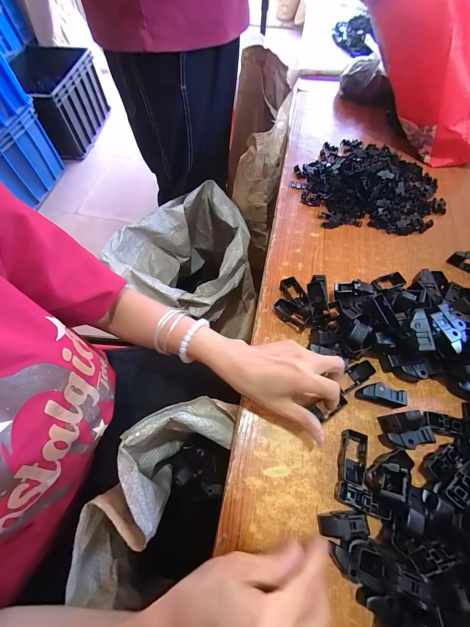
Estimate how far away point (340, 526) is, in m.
0.238
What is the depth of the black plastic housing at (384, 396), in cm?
30.2
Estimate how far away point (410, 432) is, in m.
0.265
